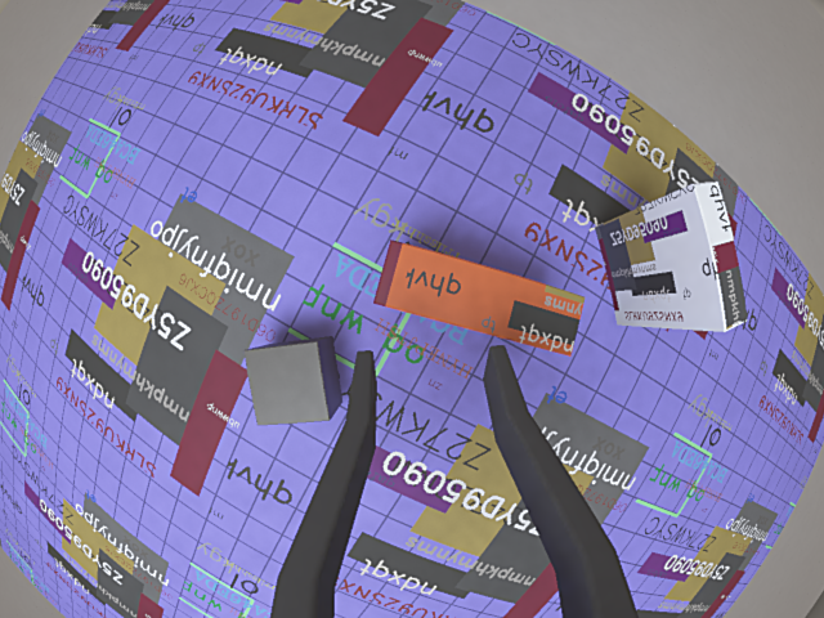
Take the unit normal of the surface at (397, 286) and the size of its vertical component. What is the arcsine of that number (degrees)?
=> 90°
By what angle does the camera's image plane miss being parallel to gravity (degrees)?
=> 89°
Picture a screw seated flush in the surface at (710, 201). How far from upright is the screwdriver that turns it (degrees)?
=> 0°
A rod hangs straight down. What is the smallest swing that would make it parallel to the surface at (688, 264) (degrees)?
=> 0°
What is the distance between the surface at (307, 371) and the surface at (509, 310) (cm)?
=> 10.9 cm
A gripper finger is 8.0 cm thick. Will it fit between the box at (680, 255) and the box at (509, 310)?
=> No
